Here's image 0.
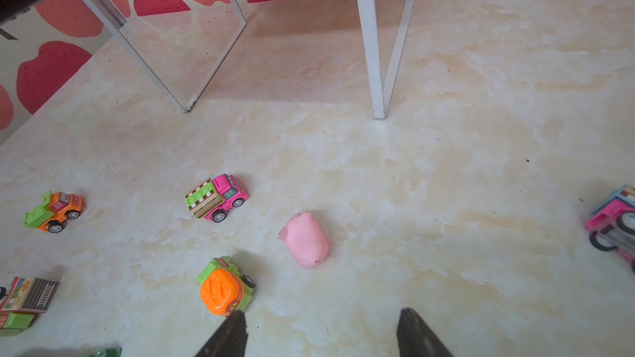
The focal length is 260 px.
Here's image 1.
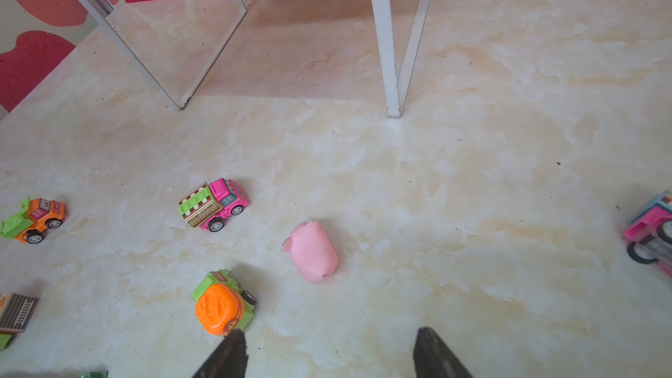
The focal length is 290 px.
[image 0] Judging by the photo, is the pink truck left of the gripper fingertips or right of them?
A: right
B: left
A
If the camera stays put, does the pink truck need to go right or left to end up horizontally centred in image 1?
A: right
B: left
B
